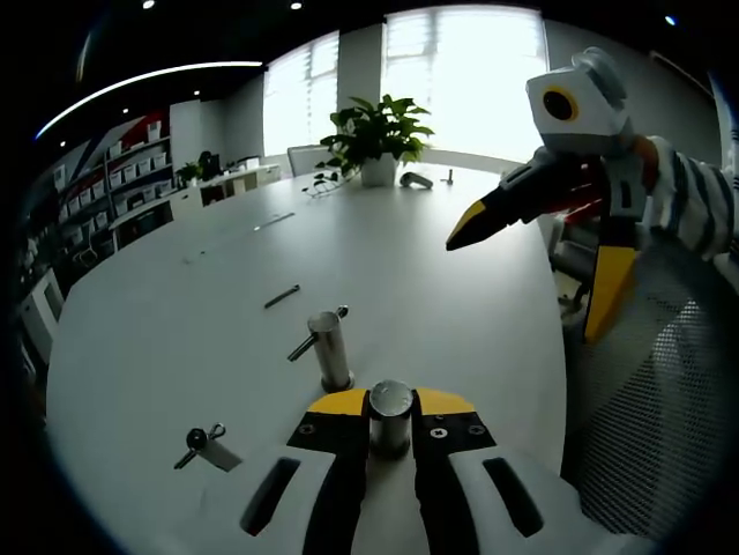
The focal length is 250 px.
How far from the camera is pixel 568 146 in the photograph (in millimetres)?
123

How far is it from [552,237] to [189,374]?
152.5cm

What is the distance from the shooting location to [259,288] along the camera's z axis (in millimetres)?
284

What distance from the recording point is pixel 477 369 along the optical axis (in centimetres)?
18.9

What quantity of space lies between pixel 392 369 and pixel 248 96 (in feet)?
16.606

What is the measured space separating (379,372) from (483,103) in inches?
100.51

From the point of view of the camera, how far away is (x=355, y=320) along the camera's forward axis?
241 mm

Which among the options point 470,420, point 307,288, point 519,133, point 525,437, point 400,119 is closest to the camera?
point 470,420

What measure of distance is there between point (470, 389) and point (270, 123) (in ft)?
14.529

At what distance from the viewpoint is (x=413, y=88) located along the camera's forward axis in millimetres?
1958

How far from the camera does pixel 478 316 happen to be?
247 mm

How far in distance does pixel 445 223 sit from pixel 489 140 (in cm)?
208.6

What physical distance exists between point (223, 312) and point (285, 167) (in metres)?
3.876

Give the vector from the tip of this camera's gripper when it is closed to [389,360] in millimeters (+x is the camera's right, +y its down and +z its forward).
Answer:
(-1, 5, 83)

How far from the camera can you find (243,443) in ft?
0.403

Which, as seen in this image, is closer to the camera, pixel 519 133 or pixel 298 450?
pixel 298 450

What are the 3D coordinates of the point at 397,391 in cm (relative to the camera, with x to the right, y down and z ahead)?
(0.5, 4.8, 10.2)

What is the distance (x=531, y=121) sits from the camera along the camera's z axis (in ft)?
5.307

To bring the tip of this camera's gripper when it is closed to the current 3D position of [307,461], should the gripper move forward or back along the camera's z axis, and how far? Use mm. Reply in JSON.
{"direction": "back", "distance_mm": 62}

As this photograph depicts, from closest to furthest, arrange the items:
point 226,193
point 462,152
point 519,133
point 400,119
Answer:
1. point 400,119
2. point 519,133
3. point 462,152
4. point 226,193

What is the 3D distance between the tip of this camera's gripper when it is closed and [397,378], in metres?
0.069

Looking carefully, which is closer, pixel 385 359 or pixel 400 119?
pixel 385 359

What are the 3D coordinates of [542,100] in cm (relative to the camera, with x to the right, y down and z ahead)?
(10.7, -12.6, 10.7)

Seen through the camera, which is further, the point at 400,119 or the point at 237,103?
the point at 237,103

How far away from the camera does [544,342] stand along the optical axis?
20.9 centimetres

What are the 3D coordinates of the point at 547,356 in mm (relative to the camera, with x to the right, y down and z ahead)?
(156, 70, 193)

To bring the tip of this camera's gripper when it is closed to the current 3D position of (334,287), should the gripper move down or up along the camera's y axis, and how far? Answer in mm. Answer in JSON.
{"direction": "up", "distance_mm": 54}
